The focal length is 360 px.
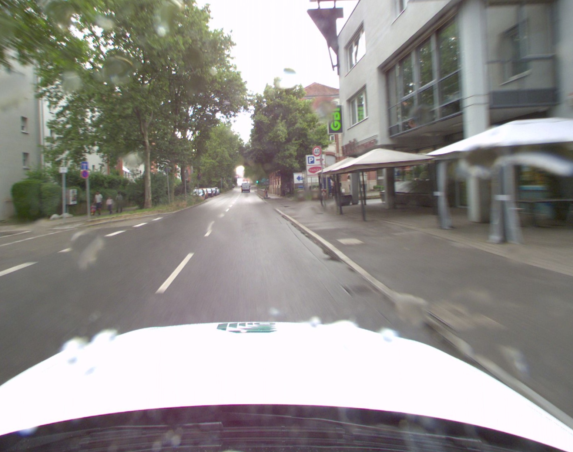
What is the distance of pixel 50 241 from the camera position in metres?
10.6

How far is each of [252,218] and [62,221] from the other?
11.1m

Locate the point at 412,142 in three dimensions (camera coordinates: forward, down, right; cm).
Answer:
(1740, -394, 580)

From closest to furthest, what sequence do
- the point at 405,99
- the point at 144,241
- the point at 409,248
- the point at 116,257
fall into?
the point at 116,257 → the point at 409,248 → the point at 144,241 → the point at 405,99

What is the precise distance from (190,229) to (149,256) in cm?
509

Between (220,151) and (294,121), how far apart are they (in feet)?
125

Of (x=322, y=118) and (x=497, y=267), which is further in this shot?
(x=322, y=118)

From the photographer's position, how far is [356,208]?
19.6 m

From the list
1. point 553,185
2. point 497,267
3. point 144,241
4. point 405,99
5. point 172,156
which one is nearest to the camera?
point 497,267

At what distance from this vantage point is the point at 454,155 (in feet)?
32.1

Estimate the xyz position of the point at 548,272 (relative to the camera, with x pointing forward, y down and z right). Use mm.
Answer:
(6129, 651, 3907)

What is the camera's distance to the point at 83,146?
19801mm

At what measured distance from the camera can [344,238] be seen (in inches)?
382

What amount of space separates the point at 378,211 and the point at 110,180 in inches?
1070

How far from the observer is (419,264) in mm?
6909

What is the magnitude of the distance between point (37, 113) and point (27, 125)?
144 inches

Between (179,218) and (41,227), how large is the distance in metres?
6.54

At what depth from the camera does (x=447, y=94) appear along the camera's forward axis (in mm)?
13191

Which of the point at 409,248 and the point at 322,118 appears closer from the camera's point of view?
the point at 409,248

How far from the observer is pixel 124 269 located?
21.5ft

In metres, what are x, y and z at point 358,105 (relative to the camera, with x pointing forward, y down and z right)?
(23.07, -7.69, 4.50)

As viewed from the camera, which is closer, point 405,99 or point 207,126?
point 405,99

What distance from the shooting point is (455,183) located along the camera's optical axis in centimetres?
1723
